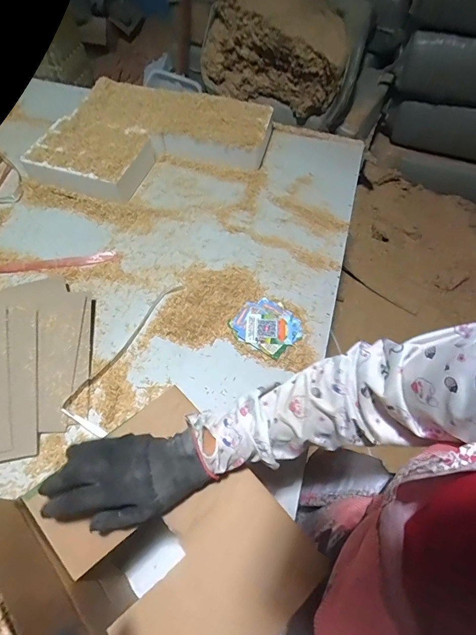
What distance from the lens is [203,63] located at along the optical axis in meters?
1.74

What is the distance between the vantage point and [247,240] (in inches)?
32.12

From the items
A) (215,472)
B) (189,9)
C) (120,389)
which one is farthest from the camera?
(189,9)

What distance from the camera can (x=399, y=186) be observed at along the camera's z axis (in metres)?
1.86

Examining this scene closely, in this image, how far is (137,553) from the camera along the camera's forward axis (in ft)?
1.66

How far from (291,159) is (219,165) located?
20.1cm

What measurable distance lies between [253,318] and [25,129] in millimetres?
947

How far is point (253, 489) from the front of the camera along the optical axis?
0.38 meters

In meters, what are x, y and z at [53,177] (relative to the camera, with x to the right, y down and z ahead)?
(-0.424, -0.321, 0.853)

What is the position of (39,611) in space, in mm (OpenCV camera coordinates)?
(-146, 216, 271)

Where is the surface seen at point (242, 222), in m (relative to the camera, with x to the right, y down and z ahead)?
(0.011, -0.216, 0.843)

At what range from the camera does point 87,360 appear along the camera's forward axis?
0.64 metres

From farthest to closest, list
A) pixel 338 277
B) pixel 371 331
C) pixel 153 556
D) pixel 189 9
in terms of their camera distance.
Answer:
pixel 189 9, pixel 371 331, pixel 338 277, pixel 153 556

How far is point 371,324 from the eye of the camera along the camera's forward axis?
1568mm

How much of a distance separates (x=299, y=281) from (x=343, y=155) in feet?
1.47

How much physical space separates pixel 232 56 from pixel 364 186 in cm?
85.0

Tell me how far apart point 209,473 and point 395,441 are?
176 mm

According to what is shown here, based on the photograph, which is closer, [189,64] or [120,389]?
[120,389]

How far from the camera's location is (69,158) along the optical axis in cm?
84.7

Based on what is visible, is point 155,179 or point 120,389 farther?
point 155,179

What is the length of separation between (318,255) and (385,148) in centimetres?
157.2

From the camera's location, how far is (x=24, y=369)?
604 millimetres

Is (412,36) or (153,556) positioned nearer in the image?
(153,556)
